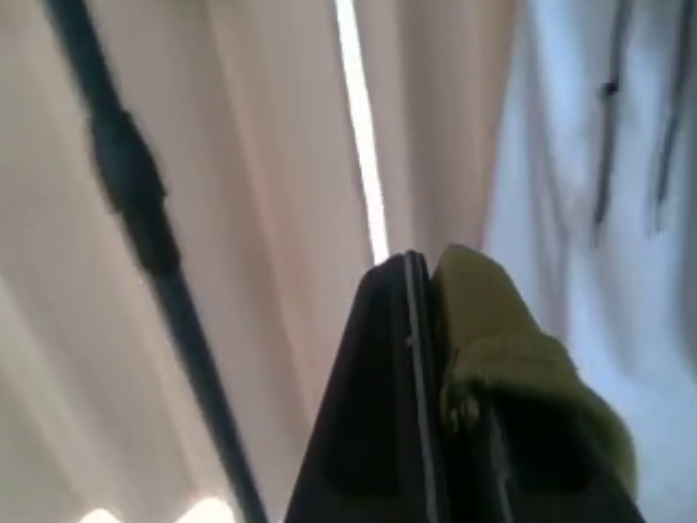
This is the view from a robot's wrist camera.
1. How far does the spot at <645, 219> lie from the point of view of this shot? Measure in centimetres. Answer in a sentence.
Measured from the camera, the spot at <645, 219> is 42.4cm away.
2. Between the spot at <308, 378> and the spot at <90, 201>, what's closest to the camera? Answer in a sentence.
Comparing the spot at <308, 378> and the spot at <90, 201>, the smaller distance from the camera belongs to the spot at <90, 201>.
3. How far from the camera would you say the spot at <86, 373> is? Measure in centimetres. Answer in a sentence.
From the viewpoint of this photo, the spot at <86, 373> is 79.7cm away.
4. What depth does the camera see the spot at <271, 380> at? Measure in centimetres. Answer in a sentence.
From the viewpoint of this photo, the spot at <271, 380> is 80.2cm away.
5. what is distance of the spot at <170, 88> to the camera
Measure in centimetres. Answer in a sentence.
The spot at <170, 88> lies at roughly 58.1cm from the camera.
